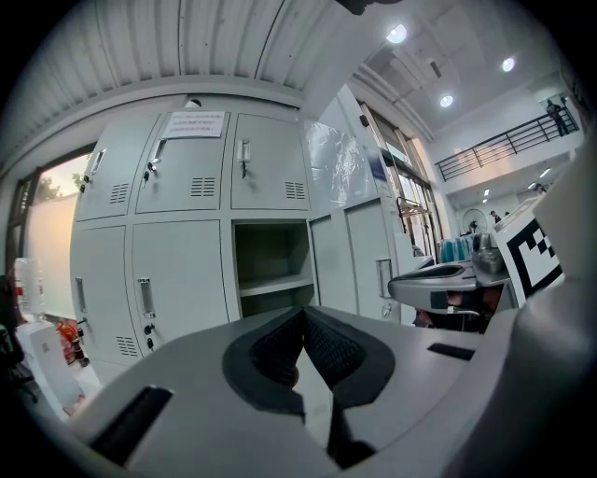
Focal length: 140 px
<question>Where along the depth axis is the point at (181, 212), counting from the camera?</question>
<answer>It's 308 mm away.</answer>
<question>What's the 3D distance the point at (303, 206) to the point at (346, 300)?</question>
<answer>My estimate is 317 mm.</answer>
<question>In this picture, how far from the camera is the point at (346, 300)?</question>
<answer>Approximately 352 mm.</answer>
